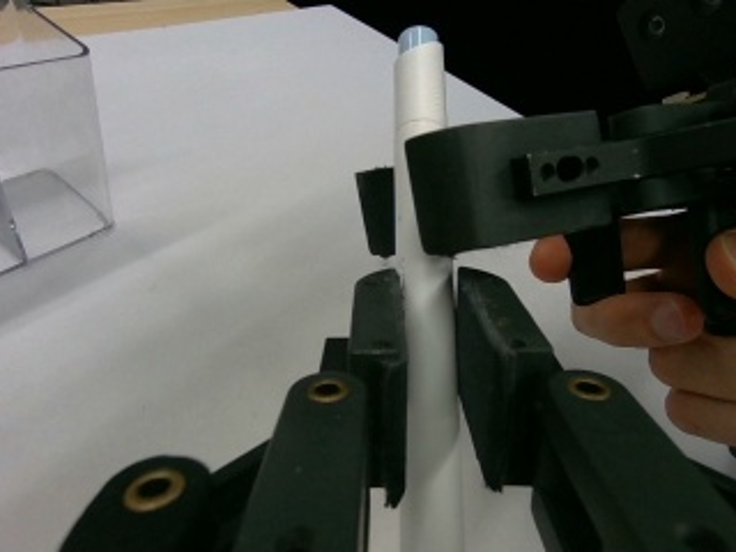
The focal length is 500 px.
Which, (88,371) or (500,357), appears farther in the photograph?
(88,371)

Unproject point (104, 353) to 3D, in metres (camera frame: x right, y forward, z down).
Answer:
(-0.104, 0.201, 0.031)

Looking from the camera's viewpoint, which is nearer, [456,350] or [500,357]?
[500,357]

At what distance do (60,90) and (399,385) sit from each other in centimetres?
18.5

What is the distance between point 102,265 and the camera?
0.23 meters

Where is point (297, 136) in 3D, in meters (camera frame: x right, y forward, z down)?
(-0.047, 0.342, -0.095)

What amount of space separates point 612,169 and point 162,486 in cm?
9.2

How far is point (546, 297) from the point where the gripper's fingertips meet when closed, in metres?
0.19

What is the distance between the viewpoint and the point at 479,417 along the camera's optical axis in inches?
3.09

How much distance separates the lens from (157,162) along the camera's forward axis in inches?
11.42

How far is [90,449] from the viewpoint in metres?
0.17

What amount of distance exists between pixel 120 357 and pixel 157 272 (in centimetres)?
4.8

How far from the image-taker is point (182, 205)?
0.886 ft

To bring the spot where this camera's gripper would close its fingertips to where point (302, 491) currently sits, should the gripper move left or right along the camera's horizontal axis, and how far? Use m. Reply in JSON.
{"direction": "left", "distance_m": 0.020}

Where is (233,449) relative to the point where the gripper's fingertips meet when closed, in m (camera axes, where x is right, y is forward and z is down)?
(-0.063, 0.072, 0.056)

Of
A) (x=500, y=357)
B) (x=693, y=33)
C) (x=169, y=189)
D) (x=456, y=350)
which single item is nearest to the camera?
(x=500, y=357)

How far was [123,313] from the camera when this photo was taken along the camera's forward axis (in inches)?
8.48

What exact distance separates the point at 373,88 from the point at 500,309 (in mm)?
376

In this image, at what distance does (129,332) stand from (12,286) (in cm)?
5.4

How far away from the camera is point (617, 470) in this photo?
0.166 feet

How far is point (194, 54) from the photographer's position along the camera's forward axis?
38.9cm

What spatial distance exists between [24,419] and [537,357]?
0.601ft

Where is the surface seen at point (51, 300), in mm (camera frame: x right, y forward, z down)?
(-132, 213, 10)

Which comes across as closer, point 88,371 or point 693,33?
point 693,33

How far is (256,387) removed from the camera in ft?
0.67

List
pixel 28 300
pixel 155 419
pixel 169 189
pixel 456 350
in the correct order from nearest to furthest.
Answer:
pixel 456 350, pixel 155 419, pixel 28 300, pixel 169 189

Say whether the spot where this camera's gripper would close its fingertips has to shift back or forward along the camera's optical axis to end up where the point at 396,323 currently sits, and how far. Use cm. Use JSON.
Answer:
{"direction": "back", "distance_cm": 3.5}
